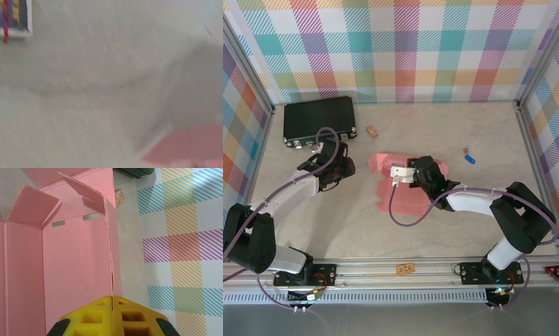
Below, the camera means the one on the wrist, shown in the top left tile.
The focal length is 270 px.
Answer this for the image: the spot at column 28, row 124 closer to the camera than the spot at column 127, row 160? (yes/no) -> Yes.
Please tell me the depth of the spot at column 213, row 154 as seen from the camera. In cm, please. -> 15 cm.
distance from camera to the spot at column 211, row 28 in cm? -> 27 cm.
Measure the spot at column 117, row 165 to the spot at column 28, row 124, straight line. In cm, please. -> 8 cm.
